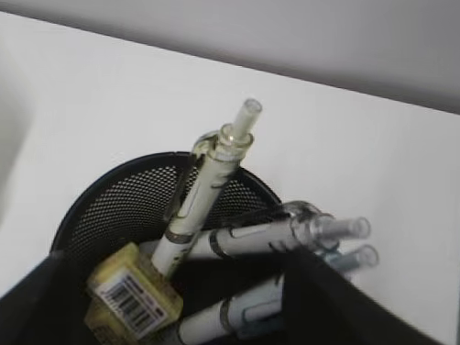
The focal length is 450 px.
<question>In this image, how far are the gripper's fingertips from the yellow eraser at (130, 293)?</question>
<answer>5.0 cm</answer>
